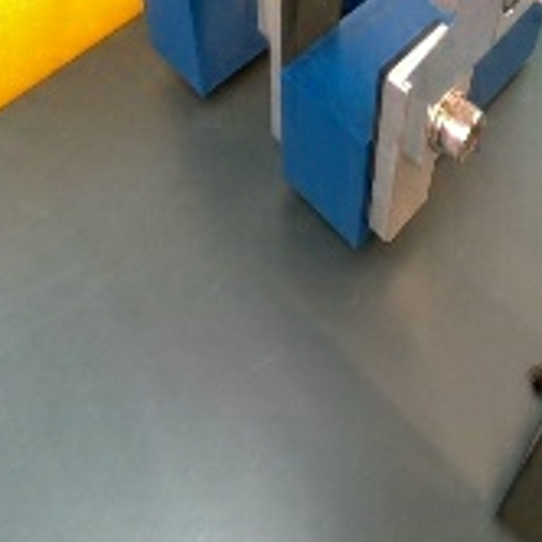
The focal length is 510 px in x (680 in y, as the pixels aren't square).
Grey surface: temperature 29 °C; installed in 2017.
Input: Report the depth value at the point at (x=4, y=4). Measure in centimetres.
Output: roughly 17.7 cm
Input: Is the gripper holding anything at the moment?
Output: No, I can't see anything held in the gripper.
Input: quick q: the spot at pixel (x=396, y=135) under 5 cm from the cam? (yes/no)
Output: no
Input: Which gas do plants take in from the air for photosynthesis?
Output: Carbon dioxide
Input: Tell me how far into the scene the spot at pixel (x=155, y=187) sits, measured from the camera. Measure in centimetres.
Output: roughly 16.7 cm
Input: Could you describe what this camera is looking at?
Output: The view looks down on a smooth, dark grey surface. Blue angular pieces fitted with grey metal-looking plates and a shiny bolt reach in from the top, and part of something bright yellow shows in the top left corner. A dark object is partly visible at the lower right edge.
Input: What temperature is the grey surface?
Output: The grey surface is at 29 °C.
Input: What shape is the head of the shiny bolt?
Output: Round, like a short cylinder
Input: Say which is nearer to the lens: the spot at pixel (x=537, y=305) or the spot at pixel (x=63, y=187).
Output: the spot at pixel (x=537, y=305)
